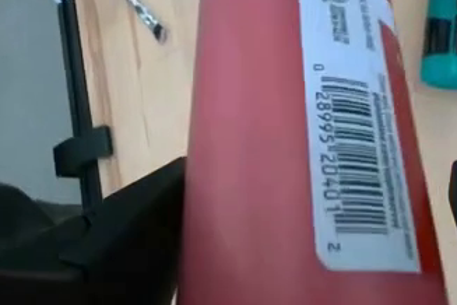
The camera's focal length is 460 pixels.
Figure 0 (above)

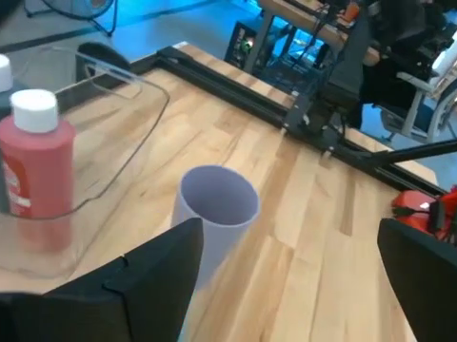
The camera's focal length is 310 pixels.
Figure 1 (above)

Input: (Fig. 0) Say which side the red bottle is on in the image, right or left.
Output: right
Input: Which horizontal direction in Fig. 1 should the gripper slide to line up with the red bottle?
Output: left
